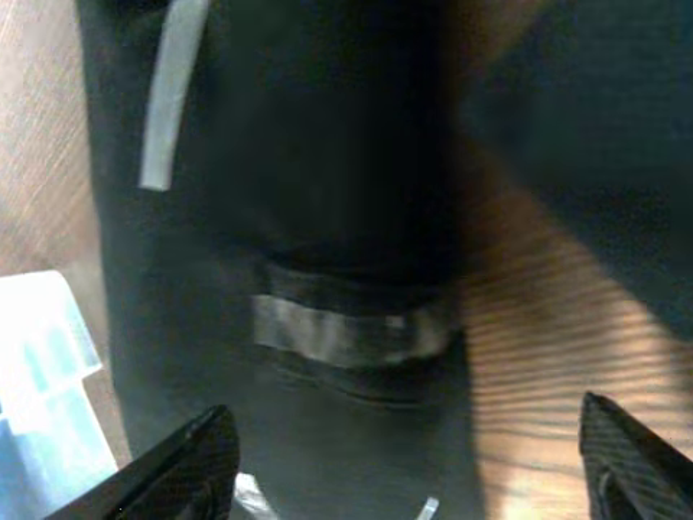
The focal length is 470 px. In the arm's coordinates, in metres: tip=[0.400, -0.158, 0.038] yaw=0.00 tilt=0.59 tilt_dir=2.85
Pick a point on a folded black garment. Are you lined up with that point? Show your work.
Folded black garment: at (292, 217)
Where the gripper would land: (426, 394)
Offset right in the picture ≈ -0.029 m
Offset up in the picture ≈ 0.040 m
Picture right, in the arm's axes = (cos(yaw), sin(yaw)) = (cos(0.00), sin(0.00)) = (1.000, 0.000)
Picture up, in the arm's axes = (-sin(yaw), cos(yaw)) = (0.000, 1.000)
Move = offset right × picture right + offset up × picture up = -0.029 × (1.000, 0.000) + 0.040 × (0.000, 1.000) = (-0.029, 0.040) m
New position = tip + move = (0.400, -0.158) + (-0.029, 0.040) = (0.371, -0.118) m
Length of the move = √((-0.029)² + 0.040²) = 0.049 m
Lined up (within 0.02 m)? 0.049 ≥ 0.02, so no
